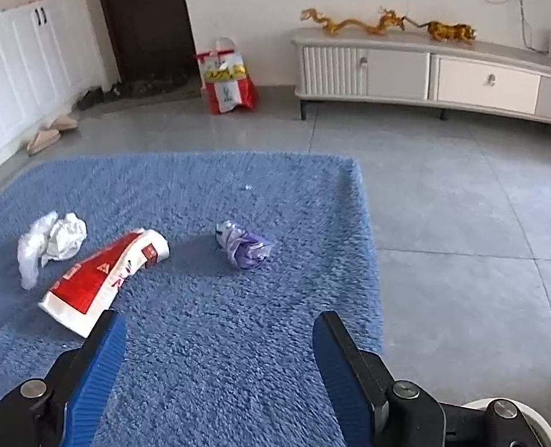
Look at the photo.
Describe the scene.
A gripper with two dark fingers faces a blue surface where a few crumpled pieces of litter lie. Behind it is a grey tiled floor with a low cabinet, a bag and a dark doorway. White cupboards and a pair of slippers are on the left.
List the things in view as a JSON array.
["blue carpet", "red and white wrapper", "crumpled white wad", "crumpled purple wad", "red and white bag", "low cabinet", "golden figurines", "dark door", "slippers", "white cupboards", "gripper fingers"]
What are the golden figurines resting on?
The golden figurines are on top of the low cabinet against the wall.
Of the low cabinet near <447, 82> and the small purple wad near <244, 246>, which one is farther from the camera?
The low cabinet.
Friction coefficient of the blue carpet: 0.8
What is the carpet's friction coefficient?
It is 0.8.
